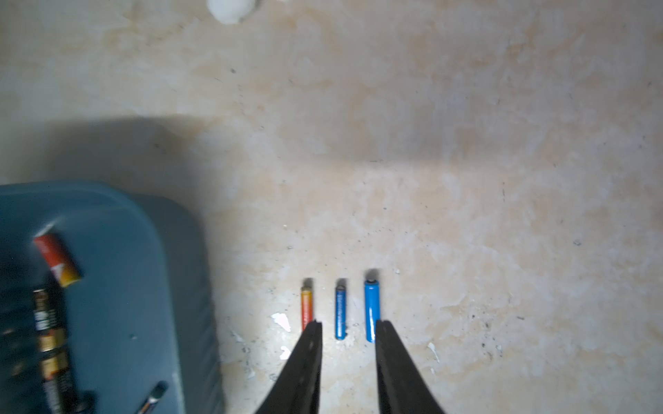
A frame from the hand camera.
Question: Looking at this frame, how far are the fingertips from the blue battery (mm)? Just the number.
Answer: 115

